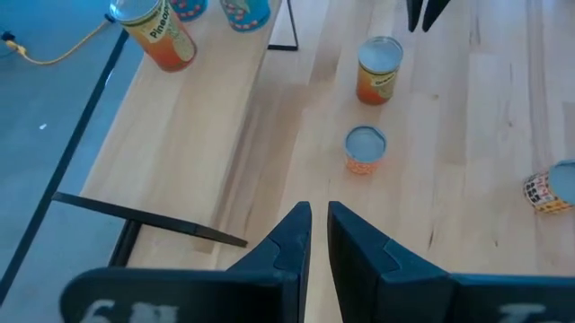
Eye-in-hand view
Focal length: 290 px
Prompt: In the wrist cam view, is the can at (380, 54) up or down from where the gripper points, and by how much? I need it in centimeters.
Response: up: 6.2

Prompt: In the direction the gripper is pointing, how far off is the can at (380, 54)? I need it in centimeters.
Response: 37.8

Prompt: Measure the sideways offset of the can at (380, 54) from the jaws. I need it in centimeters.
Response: right: 12.7

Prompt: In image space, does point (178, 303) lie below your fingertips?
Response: yes

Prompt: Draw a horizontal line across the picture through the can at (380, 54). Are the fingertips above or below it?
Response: below

